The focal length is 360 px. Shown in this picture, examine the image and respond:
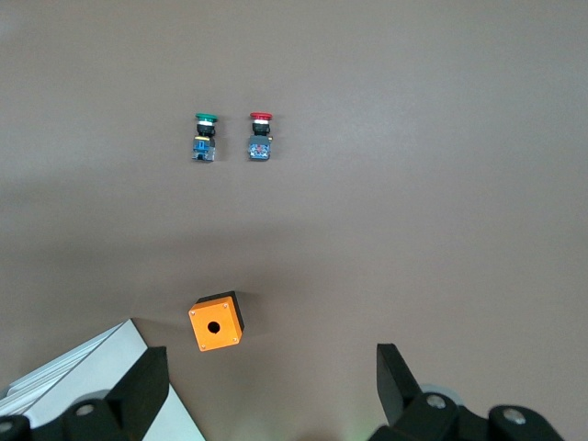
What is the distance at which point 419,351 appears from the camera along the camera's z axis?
2.250 ft

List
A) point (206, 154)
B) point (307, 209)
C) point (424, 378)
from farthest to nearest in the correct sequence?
point (424, 378), point (307, 209), point (206, 154)

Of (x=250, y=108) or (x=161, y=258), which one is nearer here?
(x=250, y=108)

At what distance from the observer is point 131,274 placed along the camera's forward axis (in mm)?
672

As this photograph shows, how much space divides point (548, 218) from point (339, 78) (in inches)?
18.00

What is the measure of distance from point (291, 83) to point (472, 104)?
0.32m

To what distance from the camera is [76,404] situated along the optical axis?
104mm

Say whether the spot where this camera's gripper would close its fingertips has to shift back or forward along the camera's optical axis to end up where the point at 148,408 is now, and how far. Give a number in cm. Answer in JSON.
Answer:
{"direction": "back", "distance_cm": 3.4}

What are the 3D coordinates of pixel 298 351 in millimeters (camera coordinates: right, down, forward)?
(4, 252, 690)

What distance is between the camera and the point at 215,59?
61.4 centimetres

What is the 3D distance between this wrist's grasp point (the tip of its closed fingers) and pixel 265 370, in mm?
584

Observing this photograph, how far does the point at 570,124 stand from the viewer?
61.9cm

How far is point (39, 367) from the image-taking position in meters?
0.70

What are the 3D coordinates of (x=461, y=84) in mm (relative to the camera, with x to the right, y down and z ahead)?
(288, -238, 613)

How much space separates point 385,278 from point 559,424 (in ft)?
1.53

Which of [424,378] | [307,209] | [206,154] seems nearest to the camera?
[206,154]

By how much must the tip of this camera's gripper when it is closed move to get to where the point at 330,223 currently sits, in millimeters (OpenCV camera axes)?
(73, -56, 489)

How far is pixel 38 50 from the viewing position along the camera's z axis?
617 mm

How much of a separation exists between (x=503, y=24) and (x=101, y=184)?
2.489ft

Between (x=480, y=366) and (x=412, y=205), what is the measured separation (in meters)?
0.35

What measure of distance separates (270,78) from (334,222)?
10.97 inches

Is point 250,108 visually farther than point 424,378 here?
No

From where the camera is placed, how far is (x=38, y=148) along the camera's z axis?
0.64 metres

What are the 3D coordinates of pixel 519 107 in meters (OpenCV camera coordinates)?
(0.391, -0.200, 0.617)

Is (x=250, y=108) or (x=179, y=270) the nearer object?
(x=250, y=108)

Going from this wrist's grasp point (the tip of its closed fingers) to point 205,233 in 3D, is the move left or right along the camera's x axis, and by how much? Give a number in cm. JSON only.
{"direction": "left", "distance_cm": 15.7}

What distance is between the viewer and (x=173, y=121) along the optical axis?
2.069ft
